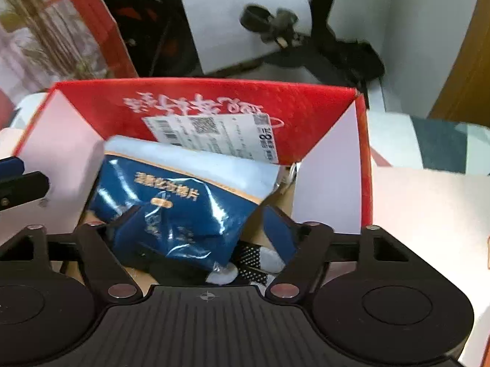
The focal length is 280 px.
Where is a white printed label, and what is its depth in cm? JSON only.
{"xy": [245, 136], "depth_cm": 26.0}
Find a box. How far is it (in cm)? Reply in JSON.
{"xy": [318, 124], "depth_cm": 22.0}
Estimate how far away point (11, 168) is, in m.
0.171
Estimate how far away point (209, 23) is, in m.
0.646
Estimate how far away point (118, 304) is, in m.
0.057
